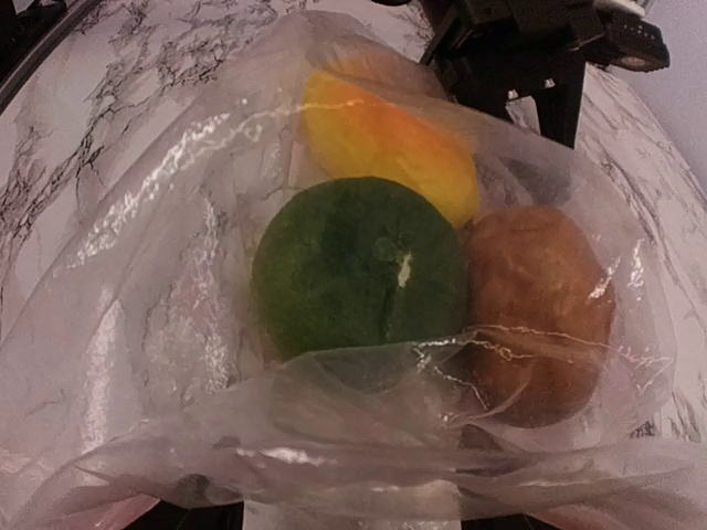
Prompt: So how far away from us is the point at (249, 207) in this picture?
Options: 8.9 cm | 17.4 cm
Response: 17.4 cm

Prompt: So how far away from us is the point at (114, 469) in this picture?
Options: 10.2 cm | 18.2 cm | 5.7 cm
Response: 10.2 cm

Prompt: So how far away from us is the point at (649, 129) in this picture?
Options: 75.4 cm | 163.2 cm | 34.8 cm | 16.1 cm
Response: 34.8 cm

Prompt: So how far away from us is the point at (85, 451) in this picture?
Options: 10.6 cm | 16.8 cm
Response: 10.6 cm

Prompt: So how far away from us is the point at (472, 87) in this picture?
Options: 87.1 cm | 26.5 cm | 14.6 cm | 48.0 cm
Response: 14.6 cm

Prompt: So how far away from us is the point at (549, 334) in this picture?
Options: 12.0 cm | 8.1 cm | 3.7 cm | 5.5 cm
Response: 12.0 cm

